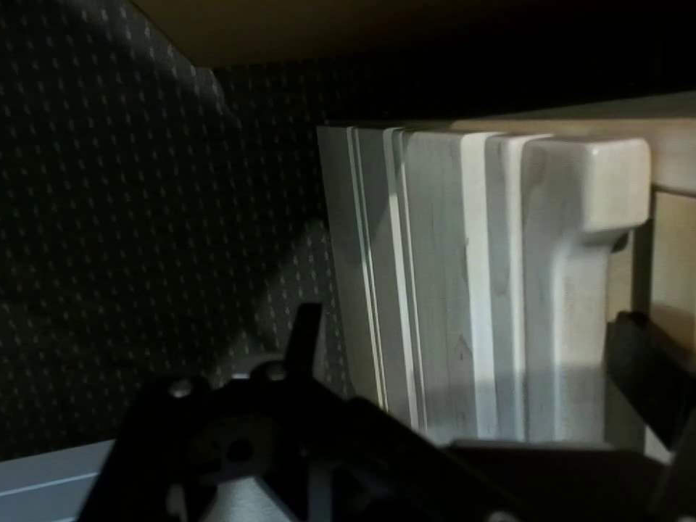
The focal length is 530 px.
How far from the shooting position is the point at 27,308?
83.8 cm

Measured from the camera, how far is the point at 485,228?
0.217 meters

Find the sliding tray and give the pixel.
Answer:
(582, 291)

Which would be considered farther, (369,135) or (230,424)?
(369,135)

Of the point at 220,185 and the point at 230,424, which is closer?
the point at 230,424

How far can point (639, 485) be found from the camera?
3.36 inches

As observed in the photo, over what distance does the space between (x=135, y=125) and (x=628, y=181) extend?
0.779 m

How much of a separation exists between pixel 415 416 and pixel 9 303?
2.320 feet

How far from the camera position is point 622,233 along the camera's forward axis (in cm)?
15.2

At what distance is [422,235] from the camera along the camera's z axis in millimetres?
303

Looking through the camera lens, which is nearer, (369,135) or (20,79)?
(369,135)

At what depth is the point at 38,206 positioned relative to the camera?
2.635 feet

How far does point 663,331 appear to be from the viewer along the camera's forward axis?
0.139 meters

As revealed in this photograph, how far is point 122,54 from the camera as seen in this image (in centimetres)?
76.9

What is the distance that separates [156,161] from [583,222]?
765mm

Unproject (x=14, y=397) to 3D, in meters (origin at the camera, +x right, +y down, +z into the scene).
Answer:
(-0.527, 0.217, 0.871)

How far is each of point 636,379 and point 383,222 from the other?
0.274m

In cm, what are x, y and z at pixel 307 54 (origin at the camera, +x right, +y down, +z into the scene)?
(-5.2, -26.5, 68.8)
